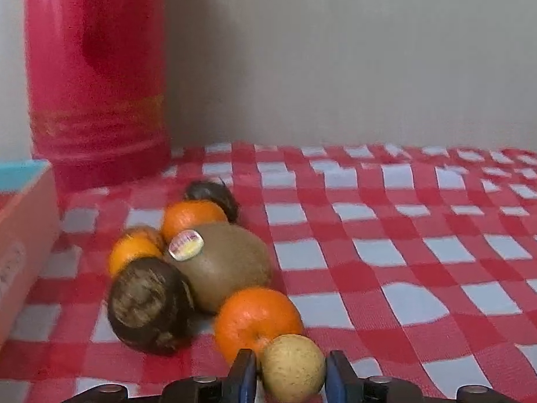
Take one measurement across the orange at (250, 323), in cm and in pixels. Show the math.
Physical size ≈ 3.7 cm
Edges: (216, 344), (290, 300)
Size in the image = √((290 − 216)² + (344 − 300)²) = 86 px
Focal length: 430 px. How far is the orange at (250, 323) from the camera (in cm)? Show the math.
Distance = focal length × physical size ÷ size in the image = 430 × 3.7 ÷ 86 = 18.5 cm
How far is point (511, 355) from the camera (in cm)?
20.6
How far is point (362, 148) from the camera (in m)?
0.526
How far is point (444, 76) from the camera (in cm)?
52.9
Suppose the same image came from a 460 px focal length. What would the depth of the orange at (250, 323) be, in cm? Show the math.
Distance = focal length × physical size ÷ size in the image = 460 × 3.7 ÷ 86 = 19.8 cm
